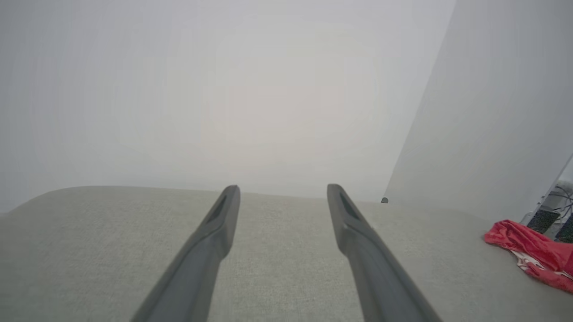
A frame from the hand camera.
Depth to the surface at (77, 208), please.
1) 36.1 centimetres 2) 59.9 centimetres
1

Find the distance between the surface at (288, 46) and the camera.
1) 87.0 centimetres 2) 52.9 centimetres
2

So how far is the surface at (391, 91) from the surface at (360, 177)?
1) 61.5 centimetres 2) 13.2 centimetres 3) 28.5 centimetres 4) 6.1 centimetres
3

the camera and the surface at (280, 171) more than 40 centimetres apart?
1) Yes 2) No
1

